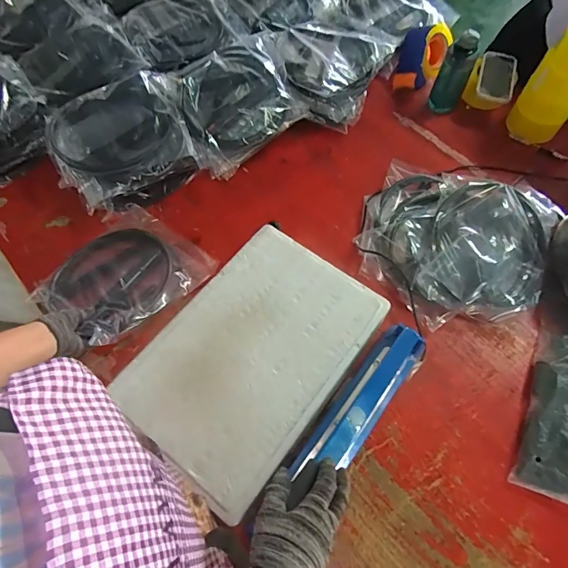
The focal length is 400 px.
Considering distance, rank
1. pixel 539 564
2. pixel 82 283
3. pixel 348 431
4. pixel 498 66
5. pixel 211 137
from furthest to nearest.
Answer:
pixel 498 66 > pixel 211 137 > pixel 82 283 > pixel 539 564 > pixel 348 431

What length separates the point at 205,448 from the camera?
22.85 inches

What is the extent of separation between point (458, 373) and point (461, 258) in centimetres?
20.5

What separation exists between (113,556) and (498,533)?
588 millimetres

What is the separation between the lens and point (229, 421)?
594 millimetres

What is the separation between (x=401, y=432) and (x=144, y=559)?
1.622 feet

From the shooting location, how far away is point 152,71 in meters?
0.863

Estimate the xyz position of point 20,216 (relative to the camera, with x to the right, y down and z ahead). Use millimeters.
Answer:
(-556, -143, 835)

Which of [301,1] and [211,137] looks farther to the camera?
[301,1]

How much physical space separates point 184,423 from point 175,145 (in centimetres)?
55.3

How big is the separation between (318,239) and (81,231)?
0.491 metres

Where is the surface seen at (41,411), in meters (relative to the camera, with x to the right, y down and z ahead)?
(-0.169, 0.089, 0.276)

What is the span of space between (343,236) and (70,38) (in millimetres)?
753

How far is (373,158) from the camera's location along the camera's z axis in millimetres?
901

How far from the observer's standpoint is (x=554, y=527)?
590mm

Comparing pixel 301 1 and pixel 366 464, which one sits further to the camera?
pixel 301 1

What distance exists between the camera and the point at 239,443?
0.579 meters

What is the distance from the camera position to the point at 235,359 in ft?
2.071

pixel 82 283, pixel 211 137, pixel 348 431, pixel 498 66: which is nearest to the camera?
pixel 348 431

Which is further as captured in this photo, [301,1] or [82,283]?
[301,1]

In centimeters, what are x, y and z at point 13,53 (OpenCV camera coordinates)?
(-62.4, -53.2, 91.3)

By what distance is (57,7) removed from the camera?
0.930m

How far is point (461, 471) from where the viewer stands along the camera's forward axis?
0.625 m
